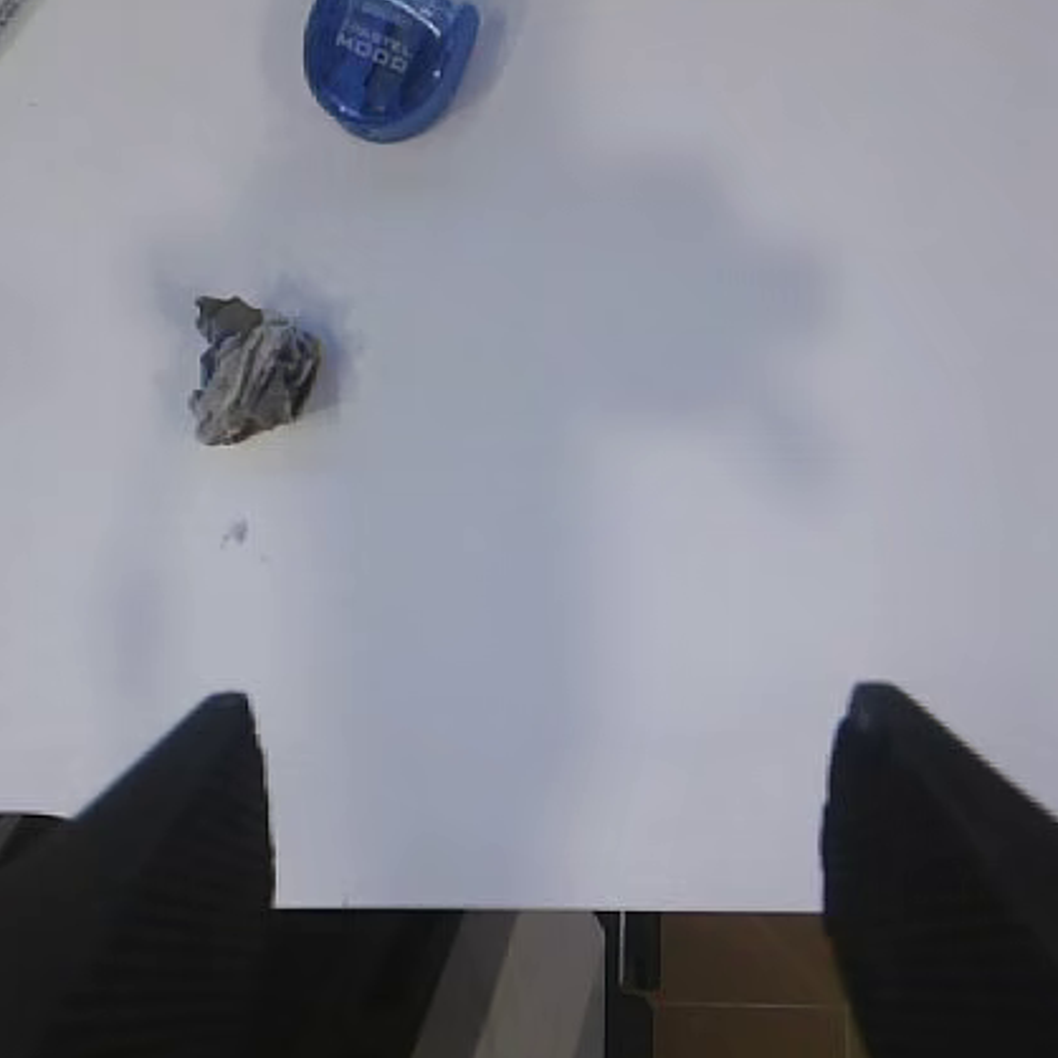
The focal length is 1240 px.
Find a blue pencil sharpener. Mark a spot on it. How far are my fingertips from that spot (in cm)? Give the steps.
Where the fingertips would meet: pixel (536, 724), depth ≈ 12.1 cm
Blue pencil sharpener: pixel (388, 41), depth ≈ 29.1 cm
Ahead = object depth - fingertip depth = 29.1 - 12.1 = 17.0 cm
Right of the fingertips ≈ -3.6 cm
Down from the fingertips ≈ -12.4 cm
Total distance = sqrt(ahead^2 + right^2 + down^2) = sqrt(17.0^2 + (-3.6)^2 + (-12.4)^2) = 21.3 cm
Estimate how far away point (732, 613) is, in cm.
30.6
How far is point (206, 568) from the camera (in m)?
0.32
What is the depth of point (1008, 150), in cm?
29.5
